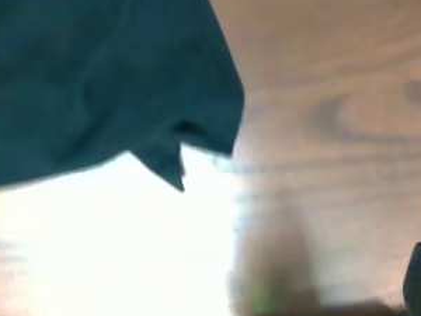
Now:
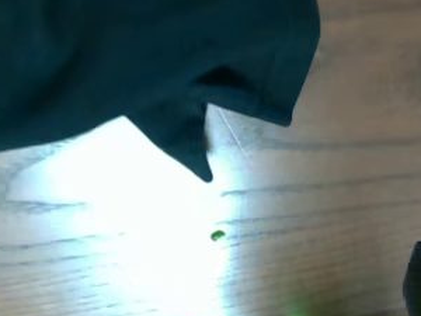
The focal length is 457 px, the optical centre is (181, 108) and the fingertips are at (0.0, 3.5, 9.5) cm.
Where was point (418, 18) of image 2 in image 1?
[304, 89]
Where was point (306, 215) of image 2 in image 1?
[250, 217]
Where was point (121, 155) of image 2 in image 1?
[126, 179]
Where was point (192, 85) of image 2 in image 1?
[170, 135]
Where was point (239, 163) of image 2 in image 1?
[202, 182]
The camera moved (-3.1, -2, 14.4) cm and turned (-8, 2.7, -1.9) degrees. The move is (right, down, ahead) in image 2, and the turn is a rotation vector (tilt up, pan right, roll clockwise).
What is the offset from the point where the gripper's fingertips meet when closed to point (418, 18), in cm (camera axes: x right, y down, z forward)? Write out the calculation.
Match in image 1: (304, 89)
Lens distortion: small
Without the rotation = (304, 89) rotated by (8, -2.7, 1.9) degrees = (284, 29)
Disparity in x = 284 - 418 = -134 px
Pixels from centre = 284 - 181 = 103 px
Depth = (focal length × move right - pixels from centre × move ahead) / disparity = (457 × (-3.1) - 103 × 14.4) / (-134) = (-1416.7 - 1483.2) / (-134) = -2899.9 / (-134) = 21.6 cm
Right of the camera = (x - centre x) × depth / focal length = (418 - 181) × 21.6 / 457 = 11.2 cm
Down from the camera = (y - centre y) × depth / focal length = (18 - 108) × 21.6 / 457 = -4.3 cm
Offset = (right, down, depth) - fingertips = (11.2, -4.3, 21.6) - (0.0, 3.5, 9.5) = (11.2, -7.8, 12.1) cm
Between the fingers? no
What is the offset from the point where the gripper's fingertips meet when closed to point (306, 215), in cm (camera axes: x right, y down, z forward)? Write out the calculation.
Match in image 1: (250, 217)
Lens distortion: small
Without the rotation = (250, 217) rotated by (8, -2.7, 1.9) degrees = (224, 153)
Disparity in x = 224 - 306 = -82 px
Pixels from centre = 224 - 181 = 43 px
Depth = (focal length × move right - pixels from centre × move ahead) / disparity = (457 × (-3.1) - 43 × 14.4) / (-82) = (-1416.7 - 619.2) / (-82) = -2035.9 / (-82) = 24.8 cm
Right of the camera = (x - centre x) × depth / focal length = (306 - 181) × 24.8 / 457 = 6.8 cm
Down from the camera = (y - centre y) × depth / focal length = (215 - 108) × 24.8 / 457 = 5.8 cm
Offset = (right, down, depth) - fingertips = (6.8, 5.8, 24.8) - (0.0, 3.5, 9.5) = (6.8, 2.3, 15.3) cm
Between the fingers? no
